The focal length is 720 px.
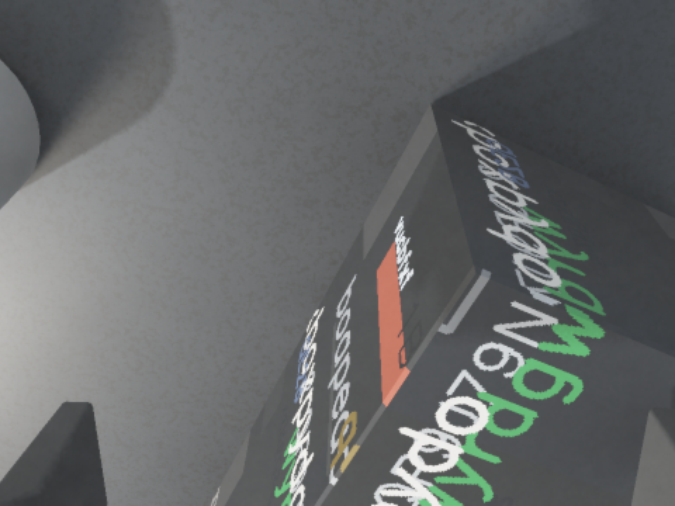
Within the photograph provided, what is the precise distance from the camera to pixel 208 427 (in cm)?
25.1

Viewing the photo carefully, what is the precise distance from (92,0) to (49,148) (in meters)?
0.04

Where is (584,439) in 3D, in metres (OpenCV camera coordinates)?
(0.047, 0.035, 0.137)

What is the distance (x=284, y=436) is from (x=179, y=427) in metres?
0.07

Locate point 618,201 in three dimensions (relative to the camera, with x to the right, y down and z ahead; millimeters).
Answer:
(74, -14, 192)

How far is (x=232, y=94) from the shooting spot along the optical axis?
19.1 cm

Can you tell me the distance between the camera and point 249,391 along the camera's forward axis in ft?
0.79

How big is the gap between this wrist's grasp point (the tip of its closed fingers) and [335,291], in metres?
0.08

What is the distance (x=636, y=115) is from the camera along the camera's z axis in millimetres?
191

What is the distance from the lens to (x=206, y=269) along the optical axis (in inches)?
8.59

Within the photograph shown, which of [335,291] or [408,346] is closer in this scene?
[408,346]

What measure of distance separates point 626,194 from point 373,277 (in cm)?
8.0

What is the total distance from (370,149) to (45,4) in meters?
0.09

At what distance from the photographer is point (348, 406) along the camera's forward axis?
0.15 metres

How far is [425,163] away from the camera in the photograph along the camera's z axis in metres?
0.17

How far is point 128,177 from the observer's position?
0.20 meters

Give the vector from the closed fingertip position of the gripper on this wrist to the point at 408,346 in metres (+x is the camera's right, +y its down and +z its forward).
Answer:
(0.007, -0.021, 0.000)

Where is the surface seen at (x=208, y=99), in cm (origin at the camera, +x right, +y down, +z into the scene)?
(-3.4, -4.1, 19.2)

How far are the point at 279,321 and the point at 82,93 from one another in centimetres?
8.8

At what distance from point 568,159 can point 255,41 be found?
90mm

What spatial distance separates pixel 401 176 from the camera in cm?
18.9
